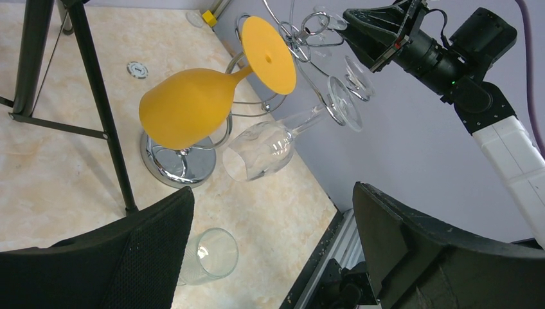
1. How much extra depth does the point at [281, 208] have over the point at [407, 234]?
About 576 millimeters further away.
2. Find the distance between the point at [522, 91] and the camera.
About 558 millimeters from the camera.
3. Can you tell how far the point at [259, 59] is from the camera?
Somewhere near 244 millimeters.
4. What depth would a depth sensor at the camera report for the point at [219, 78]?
285 millimeters.
